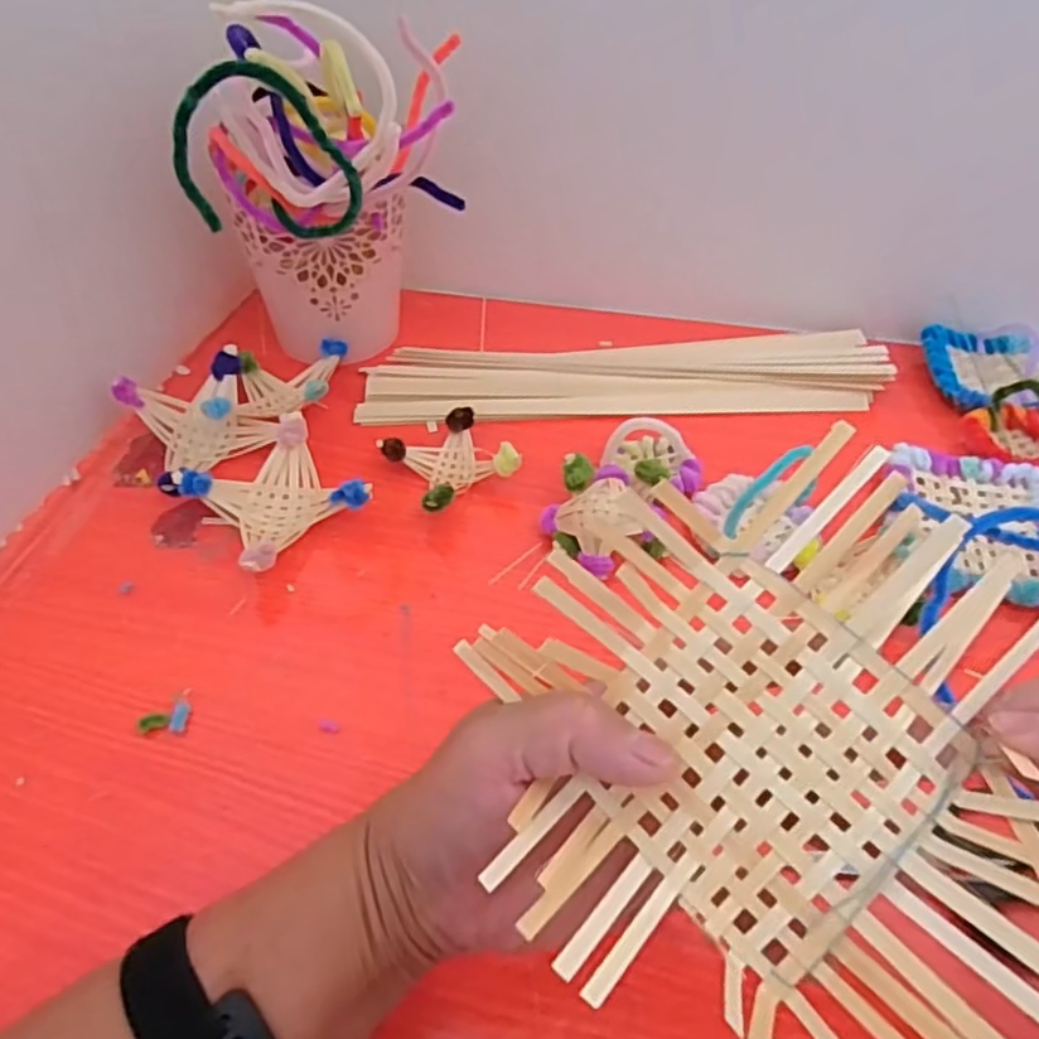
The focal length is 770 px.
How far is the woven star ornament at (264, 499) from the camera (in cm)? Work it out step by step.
Edge pixels: (241, 567), (368, 483)
Physical size ≈ 9.0 cm
Size in pixels = √((368 − 241)² + (567 − 483)²) = 152 px
Distance = focal length × physical size / size in pixels = 770 × 9.0 / 152 = 45.6 cm
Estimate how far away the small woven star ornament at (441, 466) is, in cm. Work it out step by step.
Edge pixels: (421, 506), (520, 455)
Physical size ≈ 6.9 cm
Size in pixels = √((520 − 421)² + (506 − 455)²) = 111 px
Distance = focal length × physical size / size in pixels = 770 × 6.9 / 111 = 47.9 cm
